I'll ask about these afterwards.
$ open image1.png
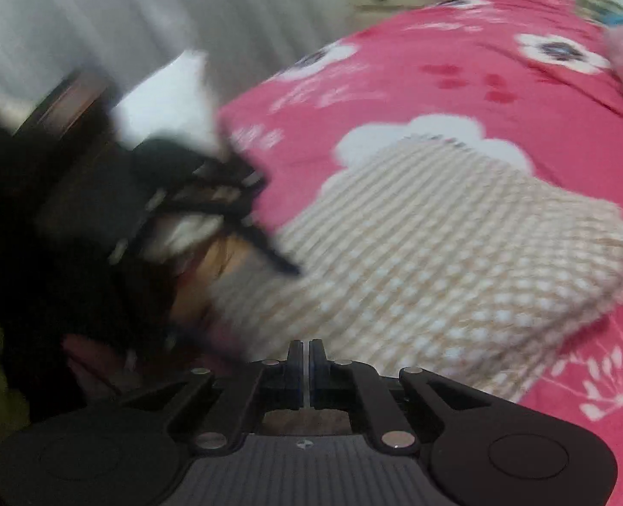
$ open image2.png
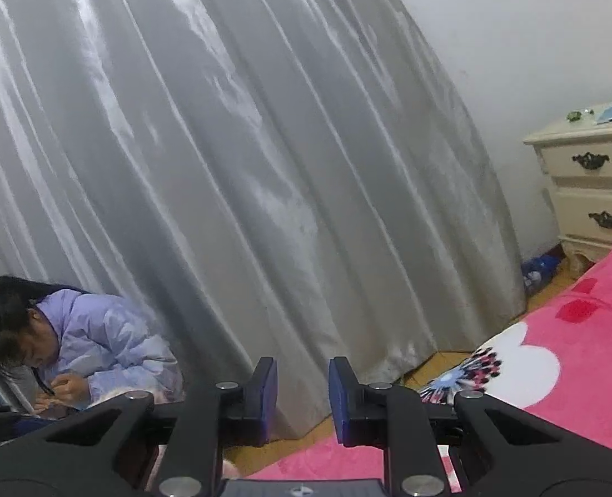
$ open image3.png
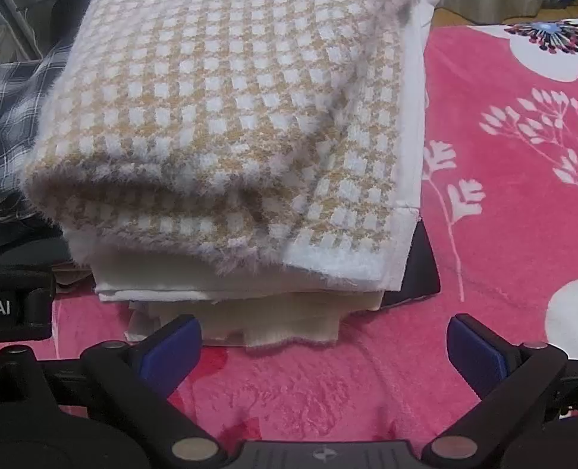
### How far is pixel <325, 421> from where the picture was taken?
approximately 0.293 m

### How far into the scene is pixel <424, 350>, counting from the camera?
approximately 0.307 m

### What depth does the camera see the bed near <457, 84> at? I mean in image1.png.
approximately 0.403 m

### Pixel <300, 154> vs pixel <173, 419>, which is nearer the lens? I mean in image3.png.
pixel <173, 419>

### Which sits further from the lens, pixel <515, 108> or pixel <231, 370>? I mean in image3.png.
pixel <515, 108>

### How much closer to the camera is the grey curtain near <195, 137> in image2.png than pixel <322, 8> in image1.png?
0.200 m

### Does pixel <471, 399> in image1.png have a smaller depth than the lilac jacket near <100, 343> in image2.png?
yes

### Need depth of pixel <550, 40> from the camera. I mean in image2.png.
approximately 1.107 m

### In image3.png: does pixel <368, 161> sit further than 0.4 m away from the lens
no

